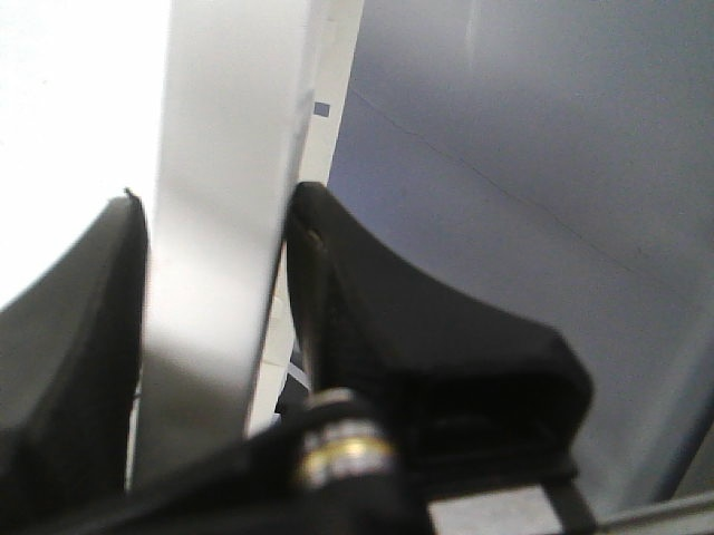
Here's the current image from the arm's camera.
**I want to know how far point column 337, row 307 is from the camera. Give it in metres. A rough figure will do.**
Approximately 0.09 metres.

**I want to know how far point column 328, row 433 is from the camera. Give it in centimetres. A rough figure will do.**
It's roughly 6 centimetres from the lens.

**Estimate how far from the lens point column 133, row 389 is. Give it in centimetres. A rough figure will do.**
10 centimetres, roughly.

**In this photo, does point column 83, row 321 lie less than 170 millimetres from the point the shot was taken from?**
yes

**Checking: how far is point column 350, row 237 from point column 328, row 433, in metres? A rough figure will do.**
Estimated: 0.04 metres.

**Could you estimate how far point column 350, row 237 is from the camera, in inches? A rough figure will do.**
About 4 inches from the camera.

